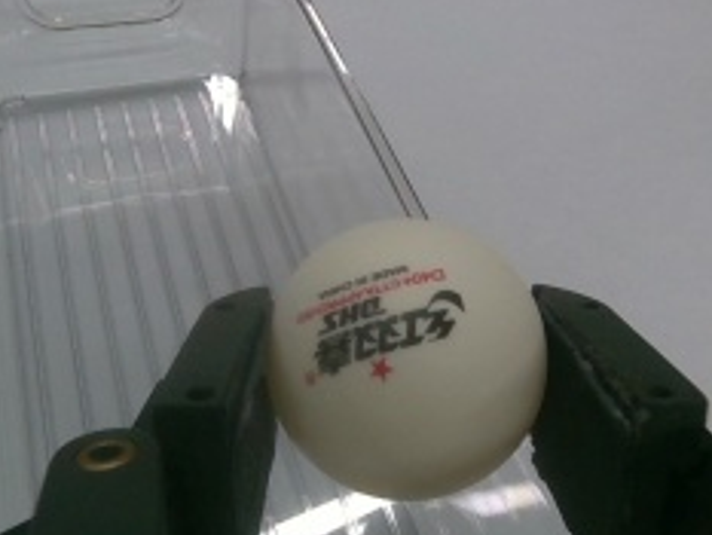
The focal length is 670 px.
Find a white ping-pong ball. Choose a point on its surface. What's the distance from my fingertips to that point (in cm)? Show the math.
Where the fingertips would meet: at (393, 344), depth ≈ 11.4 cm
White ping-pong ball: at (404, 337), depth ≈ 7.0 cm
Ahead = object depth - fingertip depth = 7.0 - 11.4 = -4.4 cm
Right of the fingertips ≈ -0.2 cm
Down from the fingertips ≈ -0.4 cm
Straight-line distance = sqrt(ahead^2 + right^2 + down^2) = sqrt((-4.4)^2 + (-0.2)^2 + (-0.4)^2) = 4.4 cm
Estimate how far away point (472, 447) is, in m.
0.079
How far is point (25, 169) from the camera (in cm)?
22.9
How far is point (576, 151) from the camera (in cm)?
27.2
